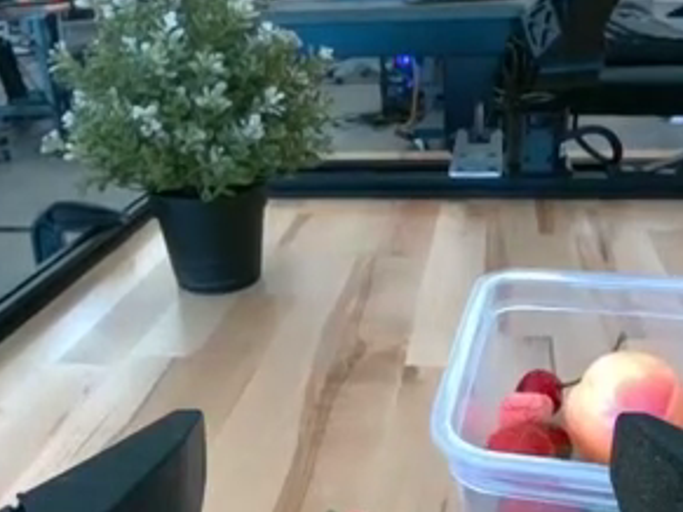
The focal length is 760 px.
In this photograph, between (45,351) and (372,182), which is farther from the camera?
(372,182)

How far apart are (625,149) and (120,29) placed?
0.511 meters

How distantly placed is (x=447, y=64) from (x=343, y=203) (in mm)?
540

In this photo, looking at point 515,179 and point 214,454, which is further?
point 515,179

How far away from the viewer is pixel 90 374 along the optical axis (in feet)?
1.477

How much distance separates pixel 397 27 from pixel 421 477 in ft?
2.985

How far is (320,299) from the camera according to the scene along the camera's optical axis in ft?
1.728

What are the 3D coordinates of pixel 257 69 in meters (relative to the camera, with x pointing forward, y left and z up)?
(0.491, 0.053, 0.117)

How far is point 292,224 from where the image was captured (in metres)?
0.656

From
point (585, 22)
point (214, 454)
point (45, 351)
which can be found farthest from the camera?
point (585, 22)

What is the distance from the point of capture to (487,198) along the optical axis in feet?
2.266

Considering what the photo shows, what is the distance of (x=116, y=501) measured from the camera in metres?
0.073

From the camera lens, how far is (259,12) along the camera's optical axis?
50.7 centimetres

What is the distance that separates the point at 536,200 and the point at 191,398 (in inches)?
15.02

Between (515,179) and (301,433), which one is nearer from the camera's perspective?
(301,433)

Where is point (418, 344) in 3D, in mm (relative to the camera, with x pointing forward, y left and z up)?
(466, -48, -54)

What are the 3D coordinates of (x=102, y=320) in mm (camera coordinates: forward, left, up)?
(514, 162, -44)

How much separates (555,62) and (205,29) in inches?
12.74

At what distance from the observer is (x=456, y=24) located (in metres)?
1.118

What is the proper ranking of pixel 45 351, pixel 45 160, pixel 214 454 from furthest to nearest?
pixel 45 160 → pixel 45 351 → pixel 214 454

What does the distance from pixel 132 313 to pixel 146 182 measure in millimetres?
93

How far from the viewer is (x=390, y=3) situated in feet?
4.073

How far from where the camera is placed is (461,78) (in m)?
1.135
